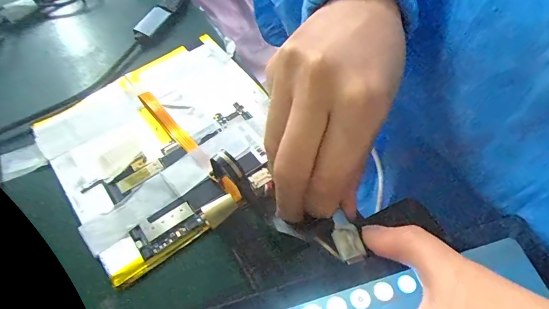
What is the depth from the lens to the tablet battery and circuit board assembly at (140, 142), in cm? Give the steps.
Opposite edges: (71, 206), (266, 99)
Physical span parallel to the image plane ≈ 13.3 cm
Apparent span = √((266 - 71)² + (206 - 99)²) = 222 px
Focal length ≈ 380 px
Depth = focal length · physical span / apparent span = 380 · 13.3 / 222 = 22.8 cm
